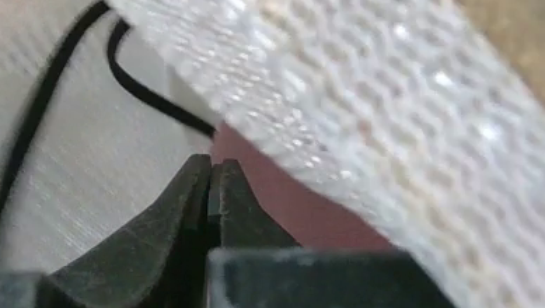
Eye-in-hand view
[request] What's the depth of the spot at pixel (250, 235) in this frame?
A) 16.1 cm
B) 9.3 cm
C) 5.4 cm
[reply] B
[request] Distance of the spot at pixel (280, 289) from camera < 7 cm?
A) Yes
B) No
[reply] A
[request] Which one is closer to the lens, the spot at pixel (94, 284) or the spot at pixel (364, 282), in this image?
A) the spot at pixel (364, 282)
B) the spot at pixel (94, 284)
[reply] A
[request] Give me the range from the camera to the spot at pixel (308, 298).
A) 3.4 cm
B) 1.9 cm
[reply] A
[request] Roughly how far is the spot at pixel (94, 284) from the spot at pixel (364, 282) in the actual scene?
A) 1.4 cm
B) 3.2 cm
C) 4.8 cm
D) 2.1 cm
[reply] C
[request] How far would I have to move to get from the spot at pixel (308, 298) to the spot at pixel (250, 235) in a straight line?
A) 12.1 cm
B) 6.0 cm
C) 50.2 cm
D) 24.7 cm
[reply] B
